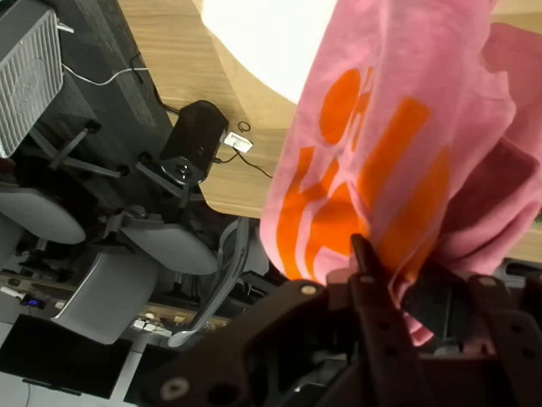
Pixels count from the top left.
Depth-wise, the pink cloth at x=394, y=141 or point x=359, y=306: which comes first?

point x=359, y=306

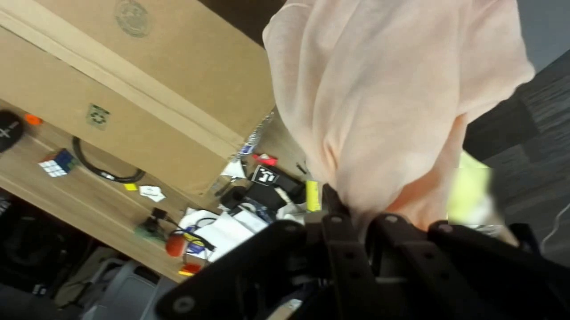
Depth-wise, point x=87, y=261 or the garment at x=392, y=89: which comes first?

the garment at x=392, y=89

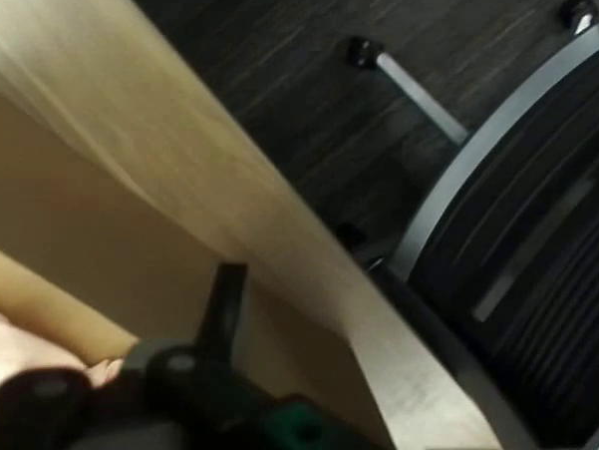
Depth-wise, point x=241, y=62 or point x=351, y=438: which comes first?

point x=351, y=438

